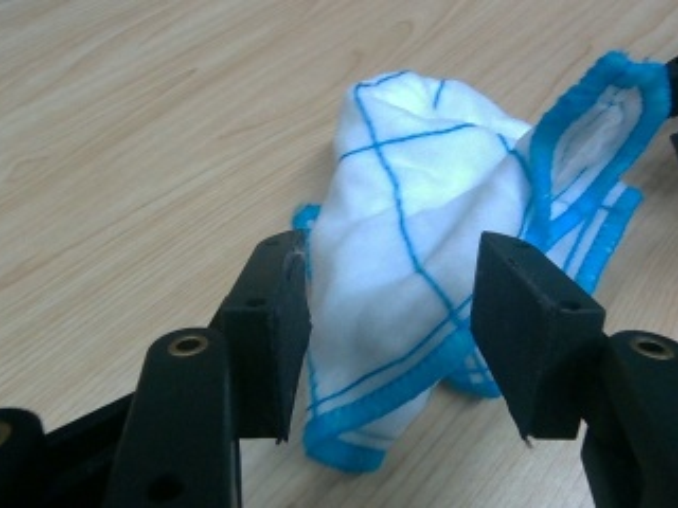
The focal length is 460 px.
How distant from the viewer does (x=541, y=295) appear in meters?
0.074

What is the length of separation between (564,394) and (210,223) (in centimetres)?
16.1

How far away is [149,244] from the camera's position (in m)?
0.196

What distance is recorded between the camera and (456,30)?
26.8 centimetres

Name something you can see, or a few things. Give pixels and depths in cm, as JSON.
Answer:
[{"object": "cloth", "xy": [420, 244], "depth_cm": 13.1}]

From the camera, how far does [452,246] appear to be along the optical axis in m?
0.126

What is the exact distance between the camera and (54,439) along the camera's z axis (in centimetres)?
6.2

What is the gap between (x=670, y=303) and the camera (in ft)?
0.547

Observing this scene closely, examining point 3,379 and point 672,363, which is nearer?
point 672,363

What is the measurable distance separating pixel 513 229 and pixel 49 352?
0.556 feet

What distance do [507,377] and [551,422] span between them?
0.011m

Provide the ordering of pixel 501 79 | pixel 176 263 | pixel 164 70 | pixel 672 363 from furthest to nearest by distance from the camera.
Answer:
pixel 164 70
pixel 501 79
pixel 176 263
pixel 672 363

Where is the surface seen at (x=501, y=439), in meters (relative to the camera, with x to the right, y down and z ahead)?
(0.052, 0.060, 0.146)

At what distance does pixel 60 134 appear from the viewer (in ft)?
0.780

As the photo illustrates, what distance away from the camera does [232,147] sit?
0.738 feet

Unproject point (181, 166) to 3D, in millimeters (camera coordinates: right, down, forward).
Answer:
(-75, -42, 220)

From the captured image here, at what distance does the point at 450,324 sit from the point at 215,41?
0.235 meters

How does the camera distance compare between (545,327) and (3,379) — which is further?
(3,379)
